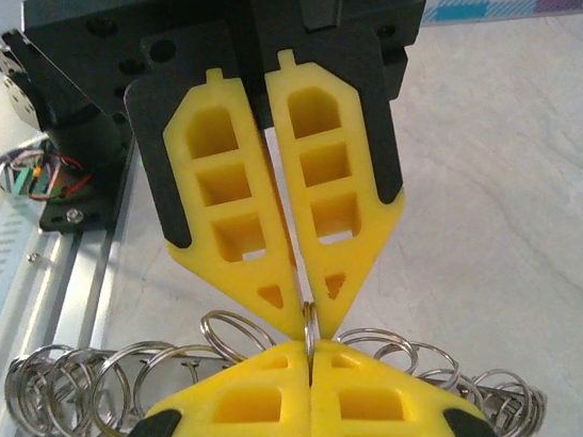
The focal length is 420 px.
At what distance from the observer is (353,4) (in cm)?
11.5

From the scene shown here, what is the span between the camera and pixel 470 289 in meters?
0.334

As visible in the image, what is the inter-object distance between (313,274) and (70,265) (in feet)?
1.126

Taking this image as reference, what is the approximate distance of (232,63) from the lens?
9.1 centimetres

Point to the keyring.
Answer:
[309, 319]

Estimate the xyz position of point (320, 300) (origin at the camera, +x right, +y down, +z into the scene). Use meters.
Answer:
(0.006, 0.018, 0.094)

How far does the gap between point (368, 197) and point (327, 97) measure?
0.078 feet

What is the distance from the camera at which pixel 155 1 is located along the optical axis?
91 millimetres

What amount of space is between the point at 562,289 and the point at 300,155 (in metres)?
0.330

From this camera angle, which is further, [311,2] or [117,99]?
[117,99]

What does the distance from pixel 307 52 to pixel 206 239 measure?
0.151 feet

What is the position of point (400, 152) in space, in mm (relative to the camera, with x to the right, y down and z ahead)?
(115, -69, 439)

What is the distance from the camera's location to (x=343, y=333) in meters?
0.290

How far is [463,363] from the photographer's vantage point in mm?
298

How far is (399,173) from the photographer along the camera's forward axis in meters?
0.091

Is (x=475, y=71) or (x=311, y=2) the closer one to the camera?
(x=311, y=2)

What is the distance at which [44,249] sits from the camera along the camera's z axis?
383mm

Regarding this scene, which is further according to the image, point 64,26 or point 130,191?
point 130,191
